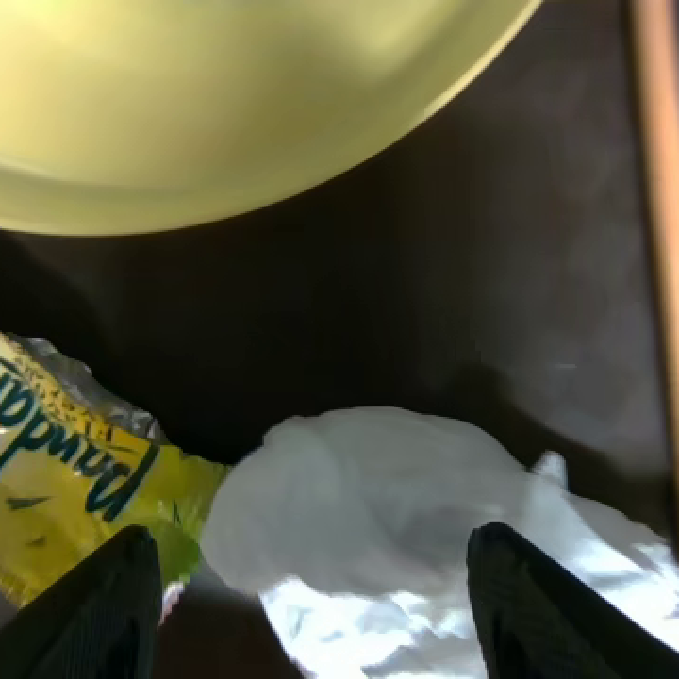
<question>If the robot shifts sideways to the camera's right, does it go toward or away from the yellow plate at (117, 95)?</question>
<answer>Away from.</answer>
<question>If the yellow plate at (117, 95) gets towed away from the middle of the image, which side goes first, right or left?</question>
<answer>Left.</answer>
